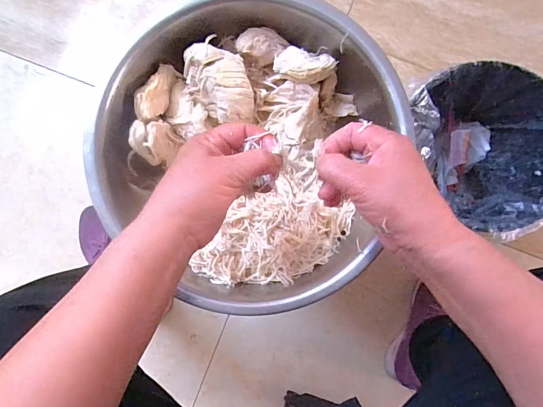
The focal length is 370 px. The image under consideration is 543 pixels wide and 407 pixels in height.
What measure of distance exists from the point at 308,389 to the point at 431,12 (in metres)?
0.748

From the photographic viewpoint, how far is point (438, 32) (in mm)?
717

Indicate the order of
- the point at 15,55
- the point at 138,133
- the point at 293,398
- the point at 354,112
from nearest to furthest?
the point at 138,133 < the point at 354,112 < the point at 293,398 < the point at 15,55

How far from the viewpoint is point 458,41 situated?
70.5 centimetres

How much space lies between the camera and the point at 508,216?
1.587 feet

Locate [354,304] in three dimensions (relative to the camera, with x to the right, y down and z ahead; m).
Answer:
(0.156, 0.191, 0.697)

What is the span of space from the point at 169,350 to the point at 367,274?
0.398m

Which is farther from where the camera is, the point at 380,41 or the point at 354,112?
the point at 380,41

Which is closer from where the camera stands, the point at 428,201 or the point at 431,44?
the point at 428,201

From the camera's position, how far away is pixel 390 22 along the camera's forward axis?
2.304ft

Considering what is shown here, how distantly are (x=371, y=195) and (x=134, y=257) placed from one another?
16.7 centimetres

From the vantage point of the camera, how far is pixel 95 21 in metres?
0.746

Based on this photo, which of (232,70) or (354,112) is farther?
(354,112)

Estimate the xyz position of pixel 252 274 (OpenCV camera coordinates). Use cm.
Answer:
(-2.1, 8.0, 42.0)

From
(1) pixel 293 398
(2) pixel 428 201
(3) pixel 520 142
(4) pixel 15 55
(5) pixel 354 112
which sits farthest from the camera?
(4) pixel 15 55

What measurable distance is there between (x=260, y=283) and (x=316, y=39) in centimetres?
29.8

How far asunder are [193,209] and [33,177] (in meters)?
0.636

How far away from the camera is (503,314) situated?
24.2 centimetres

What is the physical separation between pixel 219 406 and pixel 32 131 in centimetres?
64.3

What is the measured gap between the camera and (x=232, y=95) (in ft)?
1.311

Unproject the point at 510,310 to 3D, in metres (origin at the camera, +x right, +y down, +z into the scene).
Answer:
(0.153, 0.068, 0.237)

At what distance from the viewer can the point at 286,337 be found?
699 mm

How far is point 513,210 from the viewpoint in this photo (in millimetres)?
487
